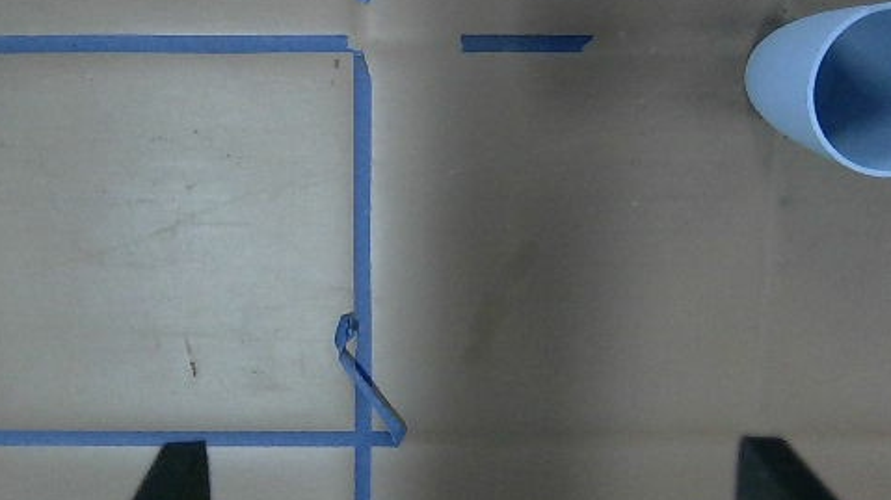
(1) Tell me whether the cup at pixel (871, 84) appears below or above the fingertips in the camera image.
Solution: In the camera image, the cup at pixel (871, 84) is above the fingertips.
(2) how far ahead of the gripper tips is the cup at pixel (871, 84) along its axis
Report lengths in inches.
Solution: Approx. 11.8 in.
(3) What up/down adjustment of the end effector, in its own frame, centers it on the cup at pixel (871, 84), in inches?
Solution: The cup at pixel (871, 84) is 2.2 in up.
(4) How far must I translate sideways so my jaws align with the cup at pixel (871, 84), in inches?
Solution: That's 9.1 in right.
